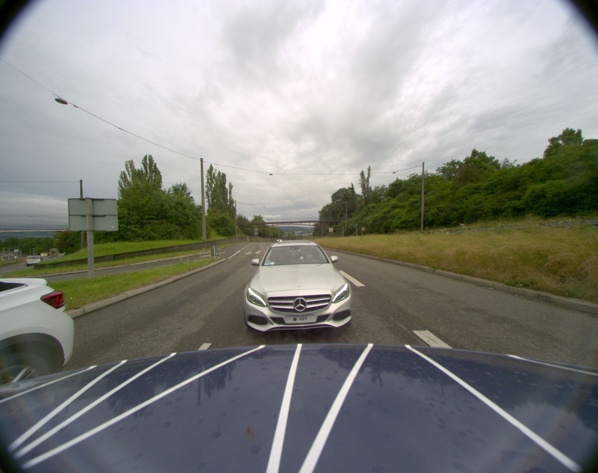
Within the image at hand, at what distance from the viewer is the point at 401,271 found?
29.9 ft

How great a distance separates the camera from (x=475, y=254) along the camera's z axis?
7.50 m

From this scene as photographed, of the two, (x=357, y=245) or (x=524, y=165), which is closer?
(x=357, y=245)

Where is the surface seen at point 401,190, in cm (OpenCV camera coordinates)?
(3189, -1524, 6634)

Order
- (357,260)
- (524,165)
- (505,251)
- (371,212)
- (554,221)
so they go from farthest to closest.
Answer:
1. (371,212)
2. (524,165)
3. (554,221)
4. (357,260)
5. (505,251)

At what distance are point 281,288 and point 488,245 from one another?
849 cm

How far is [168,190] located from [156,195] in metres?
8.67

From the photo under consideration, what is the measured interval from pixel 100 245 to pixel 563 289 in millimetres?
33135

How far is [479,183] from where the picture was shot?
2831 centimetres

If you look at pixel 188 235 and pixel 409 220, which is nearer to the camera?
pixel 188 235

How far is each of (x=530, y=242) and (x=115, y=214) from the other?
16.3 m

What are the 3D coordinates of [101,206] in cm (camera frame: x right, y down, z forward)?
(-918, -150, 968)

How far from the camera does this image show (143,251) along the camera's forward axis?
20059mm

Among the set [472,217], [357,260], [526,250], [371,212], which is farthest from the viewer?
[371,212]

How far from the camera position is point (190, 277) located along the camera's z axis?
941 cm

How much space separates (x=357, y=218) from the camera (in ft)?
215

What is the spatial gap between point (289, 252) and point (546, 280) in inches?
253

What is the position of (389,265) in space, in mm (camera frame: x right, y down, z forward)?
(4654, 1382, 10932)

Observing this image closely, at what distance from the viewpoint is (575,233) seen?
6.00 meters

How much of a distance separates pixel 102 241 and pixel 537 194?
156 ft

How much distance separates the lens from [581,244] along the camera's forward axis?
19.0 feet

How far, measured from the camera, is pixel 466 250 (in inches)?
299

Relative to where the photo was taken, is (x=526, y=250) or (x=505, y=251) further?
(x=505, y=251)
